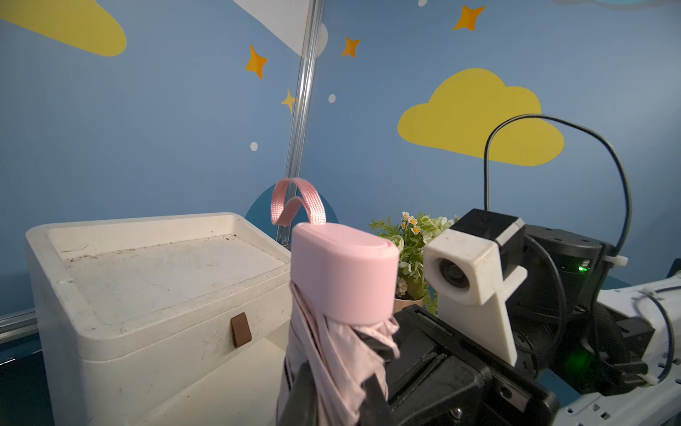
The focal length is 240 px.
Operator: how far away is the spot at column 216, row 223 from the camera in this shot
[a] 8 inches [b] 16 inches
Robot: b
Operator: So how far away from us is the spot at column 186, row 220 in this picture?
[a] 22 inches [b] 15 inches
Robot: b
Operator: Not the pixel distance, the real one: how far is the spot at column 89, row 390 from the spot at column 242, row 209?
[a] 22 inches [b] 5 inches [c] 13 inches [d] 8 inches
Robot: a
Operator: From where this photo was taken, how far away is the spot at column 209, row 131?
[a] 33 inches [b] 10 inches [c] 15 inches [d] 22 inches
Robot: d
Operator: Give me the depth of the spot at column 242, row 209.
[a] 15 inches [b] 28 inches [c] 54 inches
Robot: b
Operator: Between the spot at column 330, row 87 and the spot at column 217, row 135, what's the distance?
[a] 29 inches [b] 14 inches
Robot: b
